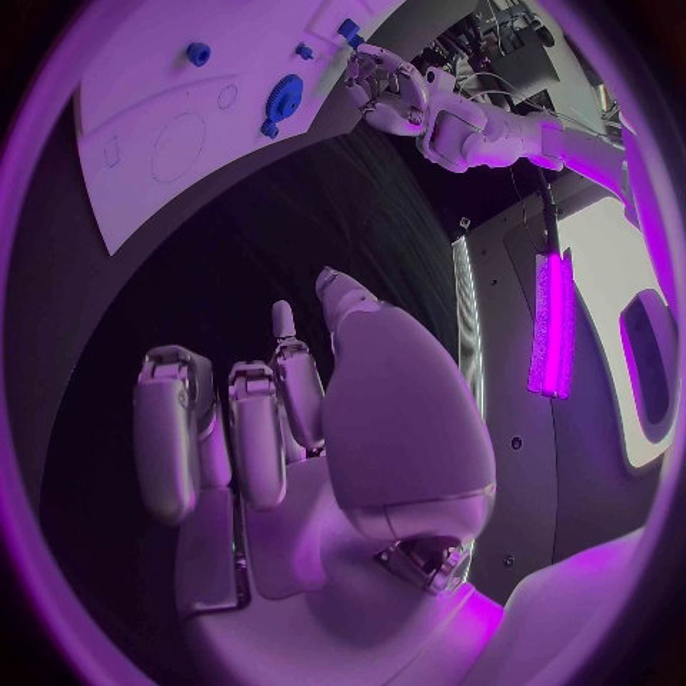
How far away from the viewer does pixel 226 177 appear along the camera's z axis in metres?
0.24

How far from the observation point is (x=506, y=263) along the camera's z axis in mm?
1830

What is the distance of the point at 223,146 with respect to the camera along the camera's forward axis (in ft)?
0.54

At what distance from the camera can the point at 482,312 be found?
1936 millimetres

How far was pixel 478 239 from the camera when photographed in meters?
2.46

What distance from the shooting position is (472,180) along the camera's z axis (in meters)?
2.13

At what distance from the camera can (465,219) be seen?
2587 millimetres

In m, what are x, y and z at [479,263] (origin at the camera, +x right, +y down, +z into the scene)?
(2.063, -0.922, 2.266)

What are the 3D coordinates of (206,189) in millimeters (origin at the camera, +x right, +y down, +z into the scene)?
(-194, -181, 209)

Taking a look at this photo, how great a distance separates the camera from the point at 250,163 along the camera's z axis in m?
0.27

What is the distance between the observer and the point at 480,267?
2.21 metres
